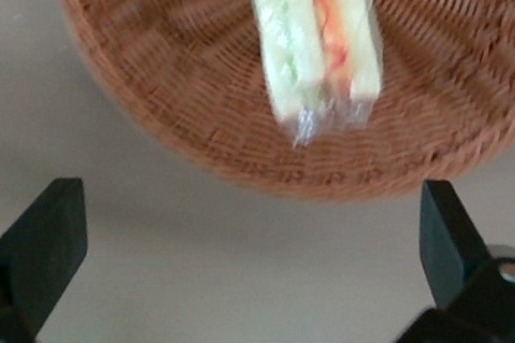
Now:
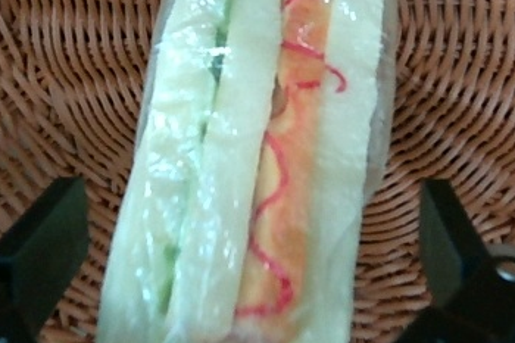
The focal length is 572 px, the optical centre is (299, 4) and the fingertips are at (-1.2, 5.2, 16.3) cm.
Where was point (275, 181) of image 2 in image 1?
[324, 16]
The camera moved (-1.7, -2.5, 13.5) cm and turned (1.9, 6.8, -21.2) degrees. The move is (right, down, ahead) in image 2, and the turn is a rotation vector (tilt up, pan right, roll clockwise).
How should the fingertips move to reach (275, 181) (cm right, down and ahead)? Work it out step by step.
Same point in image 1: (324, 16)
Lens distortion: small
Corrected for the turn = (324, 16) rotated by (-1.9, -6.8, 21.2) degrees = (248, 30)
Disparity in y = 30 − 181 = -151 px
Pixels from centre = 30 − 4 = 26 px
Depth = (focal length × move down − pixels from centre × move ahead) / disparity = (572 × (-2.5) − 26 × 13.5) / (-151) = (-1430 − 351) / (-151) = -1781 / (-151) = 11.8 cm
Right of the camera = (x − centre x) × depth / focal length = (275 − 299) × 11.8 / 572 = -0.5 cm
Down from the camera = (y − centre y) × depth / focal length = (181 − 4) × 11.8 / 572 = 3.7 cm
Offset = (right, down, depth) − fingertips = (-0.5, 3.7, 11.8) − (-1.2, 5.2, 16.3) = (0.7, -1.5, -4.5) cm
Would closing now pinch that exact spot? no
